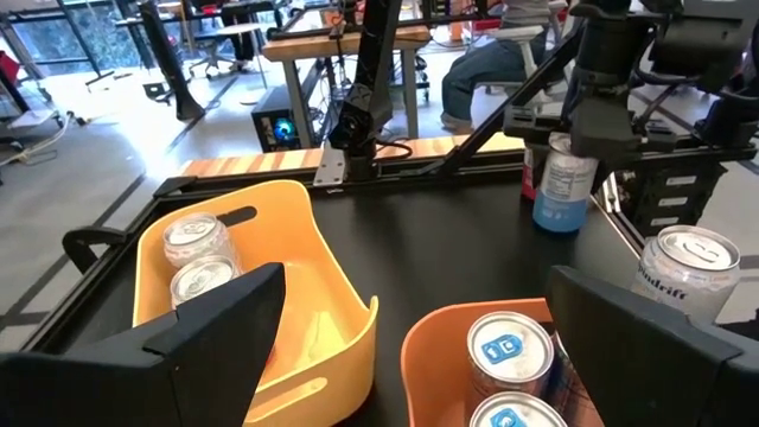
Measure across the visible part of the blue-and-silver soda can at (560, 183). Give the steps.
Physical size ≈ 5.7 cm
Endpoints: (543, 179), (590, 190)
Size in pixels = √((590 − 543)² + (190 − 179)²) = 48 px
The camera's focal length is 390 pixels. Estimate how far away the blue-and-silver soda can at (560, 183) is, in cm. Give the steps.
Distance from the camera = focal length × physical size ÷ size in pixels = 390 × 5.7 ÷ 48 = 46.3 cm
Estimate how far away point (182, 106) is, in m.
3.916
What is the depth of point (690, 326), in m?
0.069
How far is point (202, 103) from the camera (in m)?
4.173
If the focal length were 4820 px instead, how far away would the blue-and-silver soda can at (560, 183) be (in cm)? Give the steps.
Distance from the camera = focal length × physical size ÷ size in pixels = 4820 × 5.7 ÷ 48 = 572.4 cm
